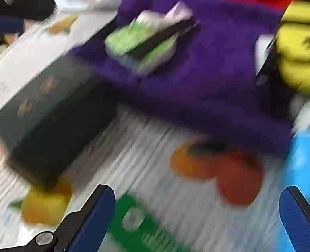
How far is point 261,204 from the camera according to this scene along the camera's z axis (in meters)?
0.183

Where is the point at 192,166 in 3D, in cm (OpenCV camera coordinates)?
(3.3, 3.6, 21.7)

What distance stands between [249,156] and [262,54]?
11.0 cm

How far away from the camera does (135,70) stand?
279 millimetres

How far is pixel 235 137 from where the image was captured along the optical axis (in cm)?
20.4

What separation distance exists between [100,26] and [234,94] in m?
0.272

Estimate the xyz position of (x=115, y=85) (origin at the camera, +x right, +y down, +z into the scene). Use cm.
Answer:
(-4.0, -4.0, 24.4)

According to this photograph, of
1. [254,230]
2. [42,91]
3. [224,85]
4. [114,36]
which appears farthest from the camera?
[114,36]

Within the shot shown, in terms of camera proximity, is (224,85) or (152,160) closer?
(152,160)

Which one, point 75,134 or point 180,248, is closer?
point 180,248

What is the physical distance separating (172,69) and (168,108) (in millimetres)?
80

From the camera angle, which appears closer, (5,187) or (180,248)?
(180,248)

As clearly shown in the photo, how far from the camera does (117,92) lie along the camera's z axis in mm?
249

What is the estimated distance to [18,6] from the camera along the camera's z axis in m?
0.114

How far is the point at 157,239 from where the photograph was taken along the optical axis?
0.183 metres

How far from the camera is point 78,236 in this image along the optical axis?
79mm

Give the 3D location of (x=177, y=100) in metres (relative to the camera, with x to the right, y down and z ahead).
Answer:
(0.020, -0.022, 0.215)

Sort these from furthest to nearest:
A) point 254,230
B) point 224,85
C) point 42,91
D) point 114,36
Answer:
1. point 114,36
2. point 224,85
3. point 42,91
4. point 254,230

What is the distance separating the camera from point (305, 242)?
73mm

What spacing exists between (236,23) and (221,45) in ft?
0.185

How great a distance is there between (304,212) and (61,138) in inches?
7.83

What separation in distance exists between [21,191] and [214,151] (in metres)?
0.205

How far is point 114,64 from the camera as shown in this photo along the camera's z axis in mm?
309
